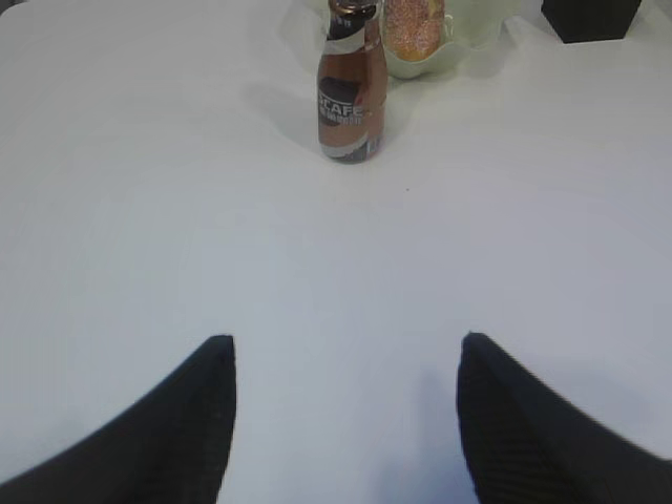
Measure the straight-line distance from the coffee seen at (349,88) to the spot at pixel (492,488). (Unit: millimeters) No need to be exact. 341mm
Measure the straight-line distance from the spot at pixel (223,150) to the spot at pixel (170,36). (Unit: millimeters) No need to be exact. 200mm
Measure the straight-line distance from the spot at pixel (429,37) to the spot at pixel (513,58). (Unit: millimeters) No need to be exact. 111mm
Measure the straight-line distance from the spot at pixel (377,348) to the spot at pixel (403,427). (Unit: millimeters) No need to be exact. 55mm
What's the z-distance of the coffee seen at (349,88) from the camera? (Unit: millimeters) No need to be exact. 398mm
Depth order question: does the spot at pixel (377,348) come after the spot at pixel (223,150) going away from the camera? Write 1 for yes and 0 for no. 0
